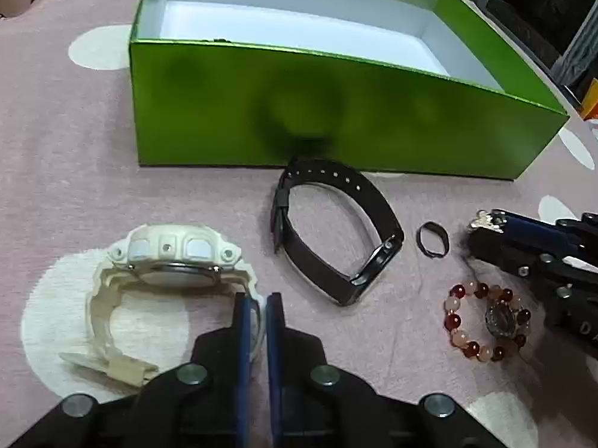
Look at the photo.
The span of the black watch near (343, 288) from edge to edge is 0.062 meters.
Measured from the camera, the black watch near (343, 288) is 0.143 meters away.
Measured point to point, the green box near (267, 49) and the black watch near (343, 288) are 0.100 meters apart.
